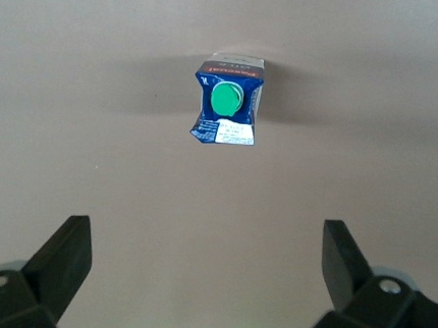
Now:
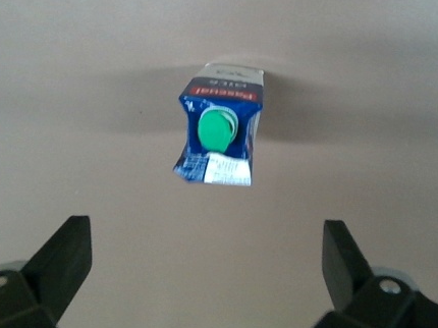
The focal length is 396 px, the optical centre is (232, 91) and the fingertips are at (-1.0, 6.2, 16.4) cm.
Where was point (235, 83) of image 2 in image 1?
[241, 65]
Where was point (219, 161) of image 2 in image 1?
[228, 126]
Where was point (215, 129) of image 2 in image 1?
[225, 98]
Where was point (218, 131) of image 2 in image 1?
[228, 100]
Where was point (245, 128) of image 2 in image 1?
[249, 99]
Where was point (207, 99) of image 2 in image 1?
[218, 75]
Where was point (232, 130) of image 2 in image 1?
[239, 100]
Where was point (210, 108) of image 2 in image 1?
[221, 82]
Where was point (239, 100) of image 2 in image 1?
[245, 76]
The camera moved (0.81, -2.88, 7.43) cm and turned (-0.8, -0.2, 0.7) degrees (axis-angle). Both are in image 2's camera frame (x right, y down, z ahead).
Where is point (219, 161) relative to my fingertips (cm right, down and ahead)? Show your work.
In image 1: (228, 126)
Lens distortion: small
Corrected for the turn = (228, 126) rotated by (0.8, 0.2, -0.7) degrees = (230, 120)
Disparity in y = 120 − 161 = -41 px
Pixels from centre = 120 − 91 = 29 px
Depth = (focal length × move down − pixels from centre × move ahead) / disparity = (396 × (-2.88) − 29 × 7.43) / (-41) = (-1140.48 − 215.47) / (-41) = -1355.95 / (-41) = 33.1 cm
Right of the camera = (x − centre x) × depth / focal length = (219 − 232) × 33.1 / 396 = -1.1 cm
Down from the camera = (y − centre y) × depth / focal length = (161 − 91) × 33.1 / 396 = 5.9 cm
From the fingertips = (right, down, depth) − fingertips = (-1.1, 5.9, 33.1) − (-1.0, 6.2, 16.4) = (-0.1, -0.3, 16.7) cm
If I closed now, would that point be between the fingertips? no
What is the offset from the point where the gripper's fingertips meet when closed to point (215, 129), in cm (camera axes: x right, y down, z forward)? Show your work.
In image 1: (225, 98)
Lens distortion: small
Corrected for the turn = (225, 98) rotated by (0.8, 0.2, -0.7) degrees = (226, 93)
Disparity in y = 93 − 129 = -36 px
Pixels from centre = 93 − 91 = 2 px
Depth = (focal length × move down − pixels from centre × move ahead) / disparity = (396 × (-2.88) − 2 × 7.43) / (-36) = (-1140.48 − 14.86) / (-36) = -1155.34 / (-36) = 32.1 cm
Right of the camera = (x − centre x) × depth / focal length = (215 − 232) × 32.1 / 396 = -1.4 cm
Down from the camera = (y − centre y) × depth / focal length = (129 − 91) × 32.1 / 396 = 3.1 cm
From the fingertips = (right, down, depth) − fingertips = (-1.4, 3.1, 32.1) − (-1.0, 6.2, 16.4) = (-0.4, -3.1, 15.7) cm
If I closed now, would that point be between the fingertips? no
